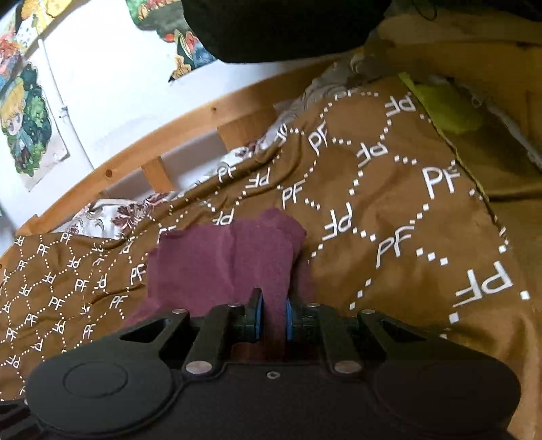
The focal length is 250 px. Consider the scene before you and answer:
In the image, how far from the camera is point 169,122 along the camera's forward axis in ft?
1.447

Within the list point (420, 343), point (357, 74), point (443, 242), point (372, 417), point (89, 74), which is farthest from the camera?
point (89, 74)

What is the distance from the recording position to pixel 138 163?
46.6 centimetres

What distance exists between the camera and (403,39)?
11.88 inches

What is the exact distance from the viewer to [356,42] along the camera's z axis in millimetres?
207

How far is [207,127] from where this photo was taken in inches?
17.54

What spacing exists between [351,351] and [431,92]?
0.890 ft

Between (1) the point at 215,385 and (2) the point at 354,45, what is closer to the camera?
(1) the point at 215,385

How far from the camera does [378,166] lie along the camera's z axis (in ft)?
0.645

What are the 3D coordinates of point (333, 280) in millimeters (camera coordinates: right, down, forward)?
(43, 34, 182)

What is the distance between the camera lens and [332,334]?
7.3cm

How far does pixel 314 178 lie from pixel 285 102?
266mm

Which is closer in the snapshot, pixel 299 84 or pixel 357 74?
pixel 357 74

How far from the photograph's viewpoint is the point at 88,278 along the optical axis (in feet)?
1.260

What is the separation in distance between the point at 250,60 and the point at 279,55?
3.5 cm

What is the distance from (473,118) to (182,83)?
1.727ft

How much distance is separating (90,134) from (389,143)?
0.644 meters

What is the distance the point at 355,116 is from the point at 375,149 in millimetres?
50

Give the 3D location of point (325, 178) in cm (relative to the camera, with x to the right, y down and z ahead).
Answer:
(5.0, -5.5, 24.1)

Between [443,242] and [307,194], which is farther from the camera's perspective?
[307,194]

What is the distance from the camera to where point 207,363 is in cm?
5.7

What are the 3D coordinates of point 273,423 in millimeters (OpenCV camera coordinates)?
(0, 36, 39)

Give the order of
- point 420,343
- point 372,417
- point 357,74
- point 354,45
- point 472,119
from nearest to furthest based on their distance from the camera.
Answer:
point 372,417, point 420,343, point 472,119, point 354,45, point 357,74
